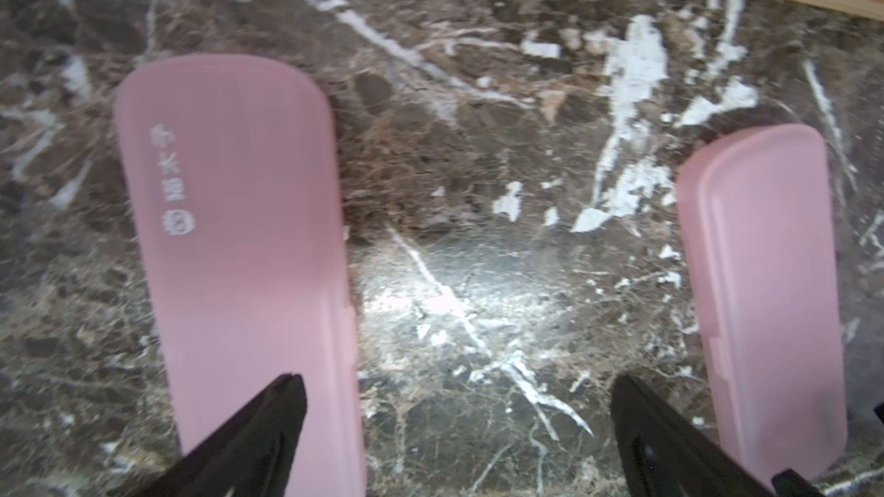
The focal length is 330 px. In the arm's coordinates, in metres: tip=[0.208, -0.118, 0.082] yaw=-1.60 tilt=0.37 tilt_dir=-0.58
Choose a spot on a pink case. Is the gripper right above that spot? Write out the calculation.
Pink case: pixel (225, 128)
Where the gripper would land: (428, 291)
Offset right in the picture ≈ -0.077 m
Offset up in the picture ≈ 0.074 m
Picture right, in the arm's axes = (cos(yaw), sin(yaw)) = (cos(-1.60), sin(-1.60)) = (-0.029, -1.000)
Picture up, in the arm's axes = (-sin(yaw), cos(yaw)) = (1.000, -0.029)
Move = offset right · picture right + offset up · picture up = -0.077 · (-0.029, -1.000) + 0.074 · (1.000, -0.029) = (0.076, 0.075) m
New position = tip + move = (0.208, -0.118) + (0.076, 0.075) = (0.284, -0.043) m
Distance to move = √(0.076² + 0.075²) = 0.107 m
Lined up (within 0.02 m)? 0.107 ≥ 0.02, so no
